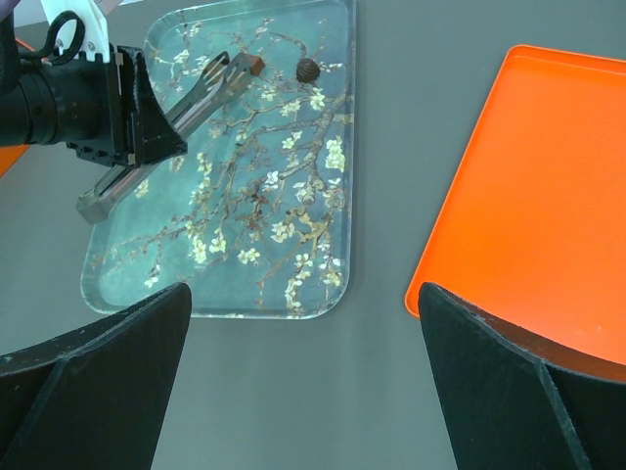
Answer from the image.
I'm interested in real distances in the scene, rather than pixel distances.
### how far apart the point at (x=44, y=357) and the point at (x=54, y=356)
2 mm

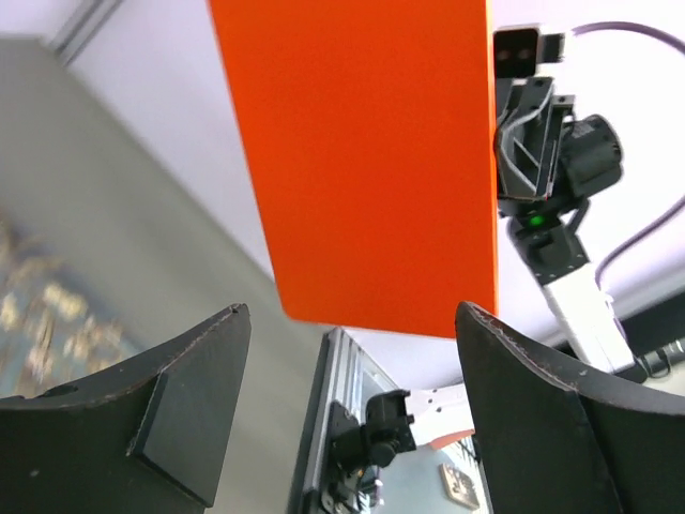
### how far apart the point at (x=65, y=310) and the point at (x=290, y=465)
352 mm

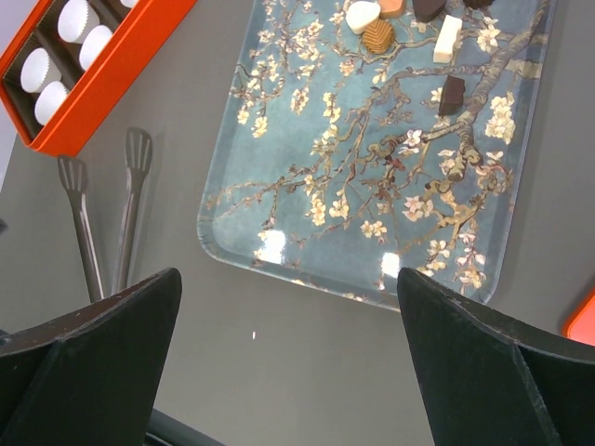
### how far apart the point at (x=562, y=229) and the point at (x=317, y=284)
210 mm

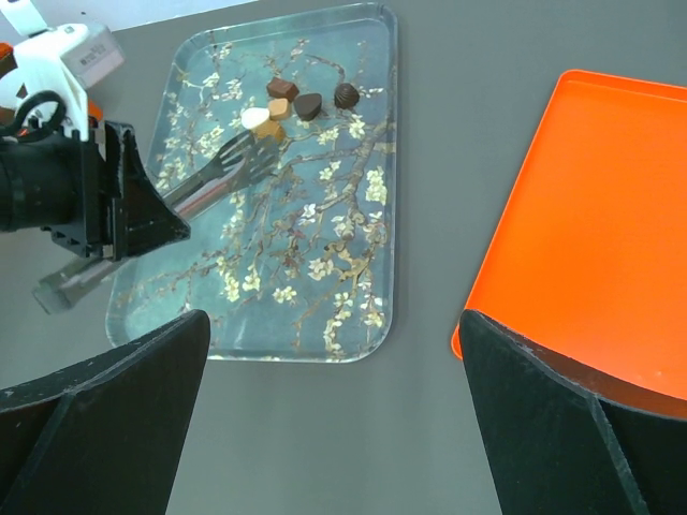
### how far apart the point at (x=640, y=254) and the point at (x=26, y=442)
428 mm

